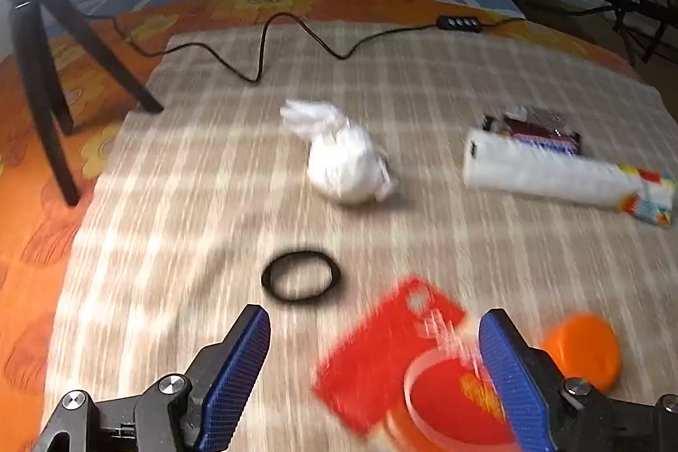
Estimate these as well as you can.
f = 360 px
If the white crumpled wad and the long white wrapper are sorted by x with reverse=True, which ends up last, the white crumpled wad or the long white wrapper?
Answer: the white crumpled wad
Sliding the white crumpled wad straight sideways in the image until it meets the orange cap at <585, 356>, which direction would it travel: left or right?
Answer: right
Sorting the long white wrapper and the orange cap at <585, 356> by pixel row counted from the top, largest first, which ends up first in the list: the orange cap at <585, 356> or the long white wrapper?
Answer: the orange cap
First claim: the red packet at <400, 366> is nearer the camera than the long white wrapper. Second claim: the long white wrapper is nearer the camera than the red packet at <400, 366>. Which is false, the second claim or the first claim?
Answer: the second claim
